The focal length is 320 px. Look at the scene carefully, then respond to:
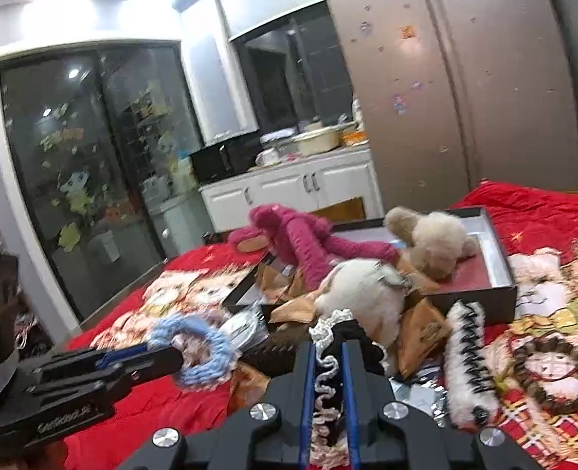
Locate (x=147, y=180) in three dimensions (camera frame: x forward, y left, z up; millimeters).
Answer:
(2048, 994, 392)

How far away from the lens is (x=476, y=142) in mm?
1025

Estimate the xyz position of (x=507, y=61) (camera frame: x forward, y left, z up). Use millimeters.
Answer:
(833, -769, 677)

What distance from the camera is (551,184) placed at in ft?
3.005

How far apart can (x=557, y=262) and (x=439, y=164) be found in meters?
0.974

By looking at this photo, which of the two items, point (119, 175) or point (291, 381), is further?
point (119, 175)

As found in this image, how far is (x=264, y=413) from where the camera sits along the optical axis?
7.1 centimetres

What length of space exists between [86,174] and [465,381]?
203.5cm

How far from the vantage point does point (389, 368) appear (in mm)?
210

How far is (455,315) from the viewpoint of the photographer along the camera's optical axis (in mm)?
225

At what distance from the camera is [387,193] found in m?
1.290

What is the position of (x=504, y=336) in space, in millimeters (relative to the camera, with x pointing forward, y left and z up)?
(212, -182, -83)

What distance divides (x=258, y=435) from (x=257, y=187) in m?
2.026

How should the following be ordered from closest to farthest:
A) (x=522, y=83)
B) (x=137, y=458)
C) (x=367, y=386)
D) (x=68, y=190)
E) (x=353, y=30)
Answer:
(x=137, y=458) < (x=367, y=386) < (x=522, y=83) < (x=353, y=30) < (x=68, y=190)

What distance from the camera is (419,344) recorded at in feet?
0.653

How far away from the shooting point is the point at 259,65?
2.222 metres

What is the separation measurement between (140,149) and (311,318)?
2.154 m

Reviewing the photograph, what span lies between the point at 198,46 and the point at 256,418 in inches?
110.55

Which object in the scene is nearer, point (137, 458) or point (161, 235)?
point (137, 458)

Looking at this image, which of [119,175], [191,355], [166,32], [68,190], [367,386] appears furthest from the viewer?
[166,32]

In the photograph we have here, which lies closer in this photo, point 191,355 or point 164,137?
point 191,355

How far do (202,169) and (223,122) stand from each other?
0.490 meters

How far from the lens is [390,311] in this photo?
0.649 feet
